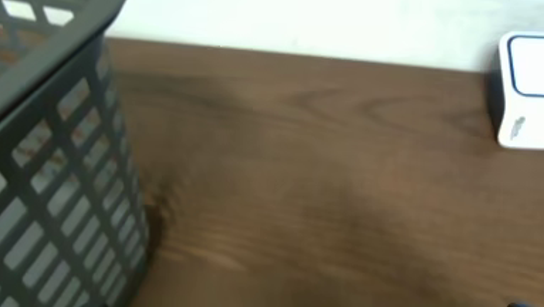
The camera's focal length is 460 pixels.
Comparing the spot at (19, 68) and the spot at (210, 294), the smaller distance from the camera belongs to the spot at (19, 68).
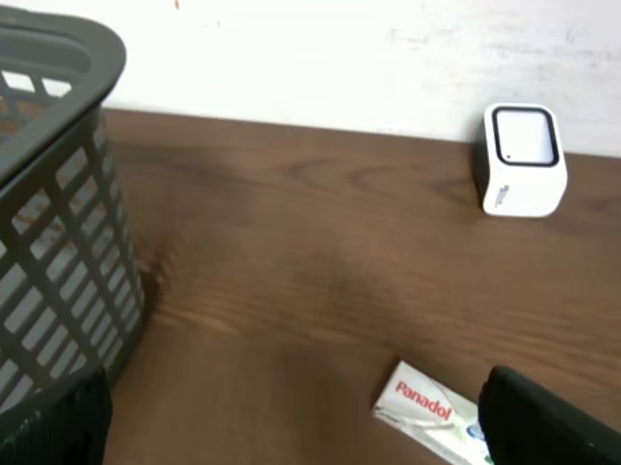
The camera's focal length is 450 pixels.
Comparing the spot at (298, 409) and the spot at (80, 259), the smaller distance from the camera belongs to the spot at (80, 259).
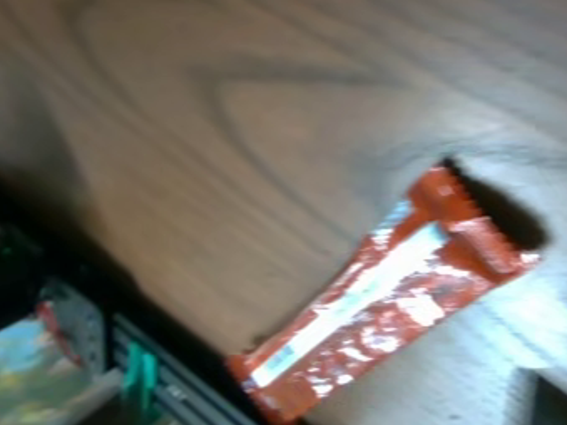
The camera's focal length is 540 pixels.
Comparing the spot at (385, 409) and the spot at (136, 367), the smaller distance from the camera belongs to the spot at (385, 409).
